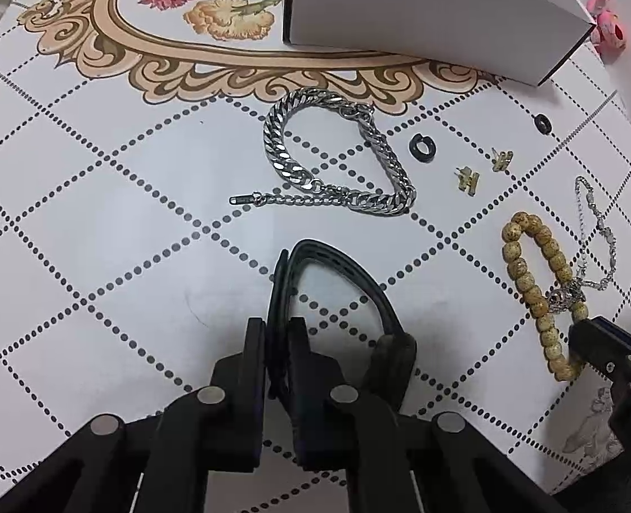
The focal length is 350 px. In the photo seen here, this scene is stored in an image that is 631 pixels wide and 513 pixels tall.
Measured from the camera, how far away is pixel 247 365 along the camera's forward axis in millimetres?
89

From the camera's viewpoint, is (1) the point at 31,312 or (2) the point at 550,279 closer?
(1) the point at 31,312

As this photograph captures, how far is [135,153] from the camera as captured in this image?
13.4cm

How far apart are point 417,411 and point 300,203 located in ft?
0.331

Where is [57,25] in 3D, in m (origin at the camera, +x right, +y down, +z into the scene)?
(-0.166, -0.153, 0.141)

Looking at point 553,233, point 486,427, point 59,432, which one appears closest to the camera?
point 59,432

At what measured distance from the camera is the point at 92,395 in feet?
0.371

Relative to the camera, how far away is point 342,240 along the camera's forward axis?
0.140 metres

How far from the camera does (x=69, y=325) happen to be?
0.117 metres

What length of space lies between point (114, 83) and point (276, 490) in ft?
0.676

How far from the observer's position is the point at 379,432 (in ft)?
0.219

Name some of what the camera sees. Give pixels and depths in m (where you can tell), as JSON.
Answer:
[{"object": "black watch band", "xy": [343, 274]}, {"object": "thick silver chain", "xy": [329, 161]}, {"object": "round table", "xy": [73, 248], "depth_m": 0.123}, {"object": "open white box", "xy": [416, 12], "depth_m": 0.133}]

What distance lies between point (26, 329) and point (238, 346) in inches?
3.93

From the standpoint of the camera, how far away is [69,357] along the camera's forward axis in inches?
4.50

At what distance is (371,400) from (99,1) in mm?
265

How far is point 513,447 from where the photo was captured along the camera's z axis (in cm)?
13.4

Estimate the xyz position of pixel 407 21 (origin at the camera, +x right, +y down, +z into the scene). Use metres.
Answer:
(0.050, -0.116, 0.139)

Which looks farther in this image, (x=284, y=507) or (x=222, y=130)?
(x=222, y=130)
